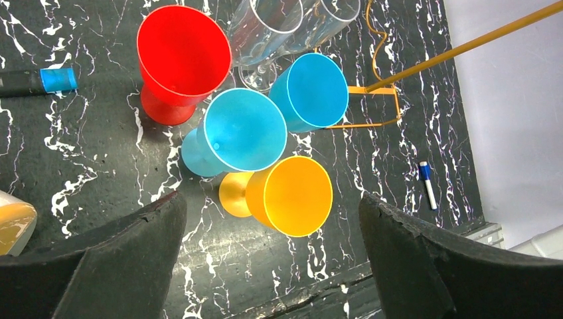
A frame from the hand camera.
Measure how far the marker seen at 32,82 is from the gripper's fingertips. A rough figure will do. Answer in a sentence.
Answer: The separation between the fingertips and the marker seen at 32,82 measures 346 millimetres.
How far across, left or right, is the yellow cup seen at 282,194 from the jaws? A rough figure will do. Answer in a sentence.
Answer: Relative to the jaws, the side-to-side position of the yellow cup seen at 282,194 is 10 millimetres to the right.
Measure the sideways offset of the red cup seen at 182,42 from the jaws. A rough figure will do. Answer in a sentence.
Answer: The TCP must translate sideways to align with the red cup seen at 182,42, by 95 millimetres to the left.
